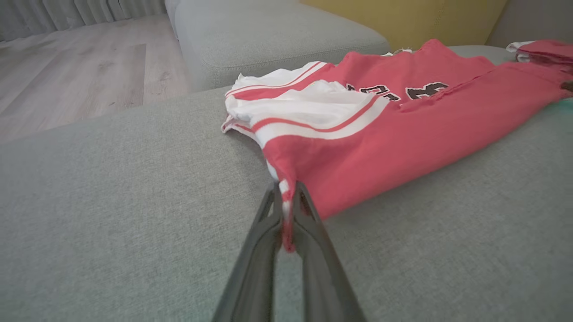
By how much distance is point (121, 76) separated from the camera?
1.303 m

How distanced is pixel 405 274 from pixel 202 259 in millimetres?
122

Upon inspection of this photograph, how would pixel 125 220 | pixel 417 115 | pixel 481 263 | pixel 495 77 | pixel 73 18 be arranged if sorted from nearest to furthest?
pixel 481 263, pixel 125 220, pixel 417 115, pixel 495 77, pixel 73 18

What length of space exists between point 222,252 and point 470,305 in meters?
0.146

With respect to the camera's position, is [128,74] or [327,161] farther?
[128,74]

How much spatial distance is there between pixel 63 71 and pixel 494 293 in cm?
220.6

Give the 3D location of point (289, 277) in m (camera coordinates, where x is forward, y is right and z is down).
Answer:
(0.125, 0.002, 0.062)

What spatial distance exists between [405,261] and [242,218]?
0.107 metres

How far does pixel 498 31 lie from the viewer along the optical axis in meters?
0.656

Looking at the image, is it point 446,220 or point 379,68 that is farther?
point 379,68

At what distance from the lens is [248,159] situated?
0.189 m

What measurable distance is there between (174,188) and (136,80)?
1.440 m

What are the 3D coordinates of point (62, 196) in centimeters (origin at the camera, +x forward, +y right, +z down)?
(17.1, -18.4, 2.1)

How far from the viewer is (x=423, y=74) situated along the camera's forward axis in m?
0.300

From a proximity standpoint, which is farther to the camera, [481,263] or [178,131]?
[178,131]

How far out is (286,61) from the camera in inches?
20.04

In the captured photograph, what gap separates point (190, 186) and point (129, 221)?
4.7 centimetres

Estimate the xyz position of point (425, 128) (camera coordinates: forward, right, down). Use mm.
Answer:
(179, 116, -35)

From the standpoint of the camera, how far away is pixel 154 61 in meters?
1.457

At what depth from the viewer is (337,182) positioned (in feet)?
0.449

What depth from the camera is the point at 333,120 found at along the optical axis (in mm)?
166

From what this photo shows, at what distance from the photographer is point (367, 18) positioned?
2.417 ft

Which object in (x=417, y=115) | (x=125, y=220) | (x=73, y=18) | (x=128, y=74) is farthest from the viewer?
(x=73, y=18)
